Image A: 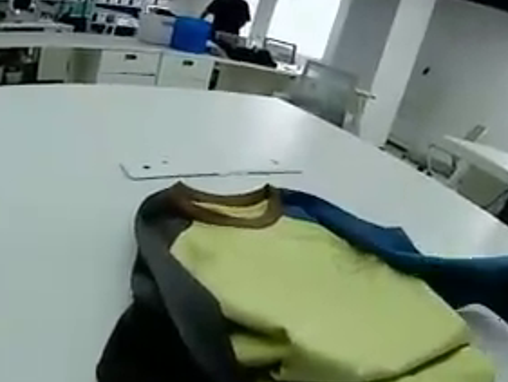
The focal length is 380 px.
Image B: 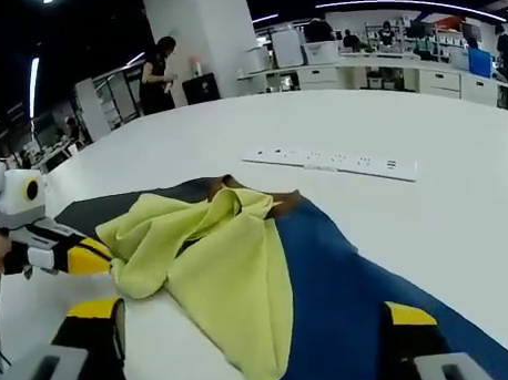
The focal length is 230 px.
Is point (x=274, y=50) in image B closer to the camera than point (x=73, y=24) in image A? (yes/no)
yes
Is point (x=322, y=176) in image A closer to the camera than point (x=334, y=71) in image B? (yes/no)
yes
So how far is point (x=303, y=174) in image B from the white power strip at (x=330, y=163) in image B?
about 4.8 centimetres
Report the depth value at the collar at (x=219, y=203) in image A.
about 42.9 centimetres
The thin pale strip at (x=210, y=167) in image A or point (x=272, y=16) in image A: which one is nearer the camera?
the thin pale strip at (x=210, y=167) in image A
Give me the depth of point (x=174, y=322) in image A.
about 20.3 centimetres
